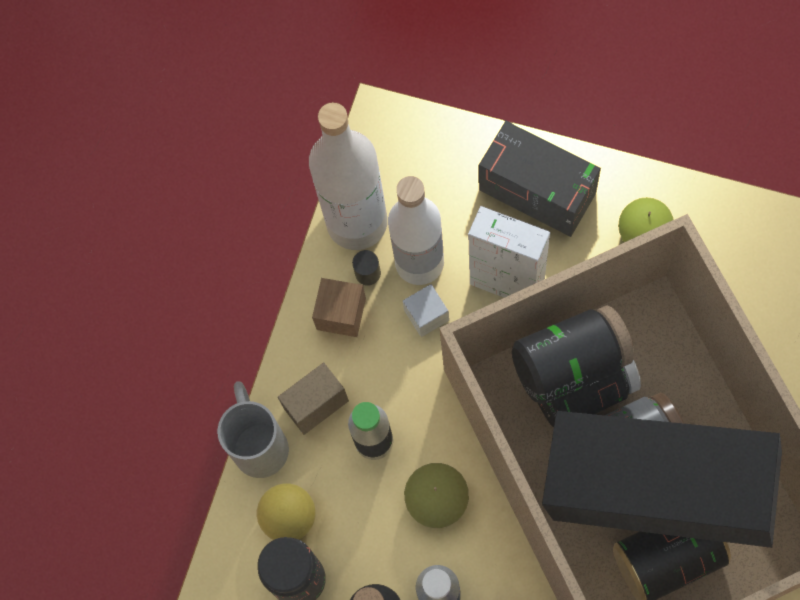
real distance the can at (666, 562) to the jar at (291, 570) (metres) ... 0.4
true distance the point at (357, 320) to the bottle at (347, 182) (metres) ... 0.2
the point at (588, 135) to the point at (744, 73) straight line (metres) ... 0.3
sensor-to-point at (357, 320) distance (metres) ... 1.7
far object the point at (588, 135) vs the jar at (291, 570) ... point at (588, 135)
distance from camera to the point at (75, 210) (metres) ... 2.5
